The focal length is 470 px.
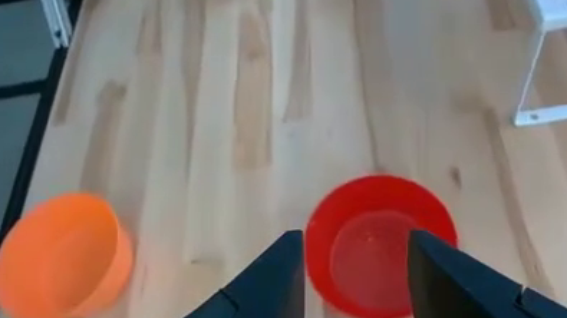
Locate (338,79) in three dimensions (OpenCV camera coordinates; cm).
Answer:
(5.9, -8.5, 50.0)

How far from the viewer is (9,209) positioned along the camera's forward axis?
1.705 ft

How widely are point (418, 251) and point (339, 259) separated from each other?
310 mm

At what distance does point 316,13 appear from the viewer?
55.7cm

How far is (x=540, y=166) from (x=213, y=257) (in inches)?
12.00

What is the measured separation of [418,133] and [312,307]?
0.191m

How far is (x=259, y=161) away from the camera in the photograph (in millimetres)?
472

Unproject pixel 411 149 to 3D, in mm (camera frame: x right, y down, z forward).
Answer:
(121, -9, 436)

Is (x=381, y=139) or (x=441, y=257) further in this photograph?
(x=381, y=139)

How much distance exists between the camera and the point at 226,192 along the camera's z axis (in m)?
0.464

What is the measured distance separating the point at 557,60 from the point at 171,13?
45.8 cm

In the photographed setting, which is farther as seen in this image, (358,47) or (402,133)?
(358,47)

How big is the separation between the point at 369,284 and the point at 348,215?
0.061m

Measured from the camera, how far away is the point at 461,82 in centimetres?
46.0

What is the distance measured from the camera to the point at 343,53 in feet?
1.693

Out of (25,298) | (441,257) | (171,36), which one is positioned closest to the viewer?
(441,257)

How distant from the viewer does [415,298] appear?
0.321 ft

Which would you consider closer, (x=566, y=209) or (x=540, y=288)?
(x=540, y=288)

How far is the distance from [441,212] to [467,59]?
190 millimetres

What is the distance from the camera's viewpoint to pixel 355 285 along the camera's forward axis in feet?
1.259

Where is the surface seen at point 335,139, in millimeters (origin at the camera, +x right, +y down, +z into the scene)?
(52, -19, 463)

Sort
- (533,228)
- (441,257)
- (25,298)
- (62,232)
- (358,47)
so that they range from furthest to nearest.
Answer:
(358,47)
(62,232)
(25,298)
(533,228)
(441,257)

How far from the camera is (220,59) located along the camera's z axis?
0.557m
